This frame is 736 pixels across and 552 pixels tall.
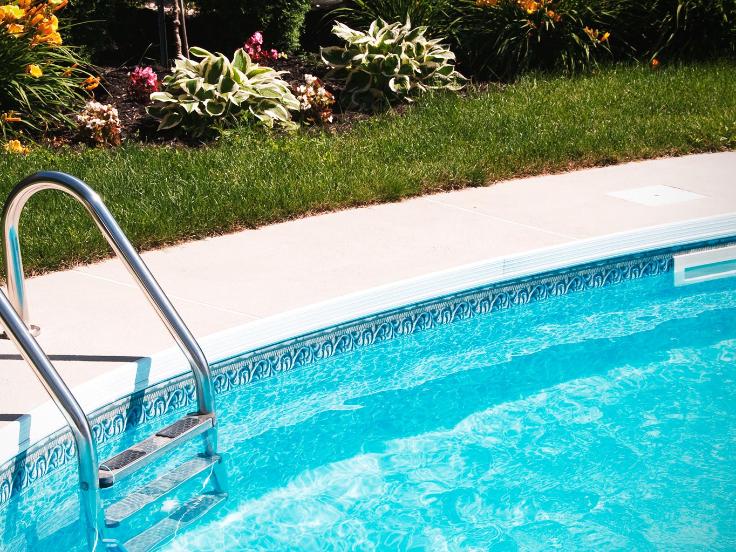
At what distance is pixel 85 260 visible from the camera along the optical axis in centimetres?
466

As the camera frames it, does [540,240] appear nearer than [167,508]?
No

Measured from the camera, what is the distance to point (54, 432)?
3.12 metres

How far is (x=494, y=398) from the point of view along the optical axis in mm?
4147

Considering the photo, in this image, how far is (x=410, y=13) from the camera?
891 cm

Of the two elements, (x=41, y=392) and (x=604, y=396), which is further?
(x=604, y=396)

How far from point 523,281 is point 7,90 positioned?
4.19m

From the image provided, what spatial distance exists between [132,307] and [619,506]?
2.29 meters

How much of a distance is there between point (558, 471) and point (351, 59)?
5058 mm

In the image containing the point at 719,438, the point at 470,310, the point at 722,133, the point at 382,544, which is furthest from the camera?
the point at 722,133

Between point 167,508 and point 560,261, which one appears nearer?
point 167,508

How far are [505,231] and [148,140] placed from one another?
3.10m

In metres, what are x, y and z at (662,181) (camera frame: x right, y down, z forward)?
(1.98, -0.64, 6.16)

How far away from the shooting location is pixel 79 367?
137 inches

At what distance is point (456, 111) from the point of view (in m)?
7.41

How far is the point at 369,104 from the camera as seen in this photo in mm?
7808

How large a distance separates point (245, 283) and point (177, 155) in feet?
6.94

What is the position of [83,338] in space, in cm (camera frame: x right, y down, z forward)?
(-122, 27, 375)

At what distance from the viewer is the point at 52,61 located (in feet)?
23.5

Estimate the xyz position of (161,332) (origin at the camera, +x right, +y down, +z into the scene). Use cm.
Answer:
(-90, 24, 383)

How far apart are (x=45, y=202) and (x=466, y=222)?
2499mm

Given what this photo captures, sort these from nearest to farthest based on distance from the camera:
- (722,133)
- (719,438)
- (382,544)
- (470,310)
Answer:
(382,544)
(719,438)
(470,310)
(722,133)

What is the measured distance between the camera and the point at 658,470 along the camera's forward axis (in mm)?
3643
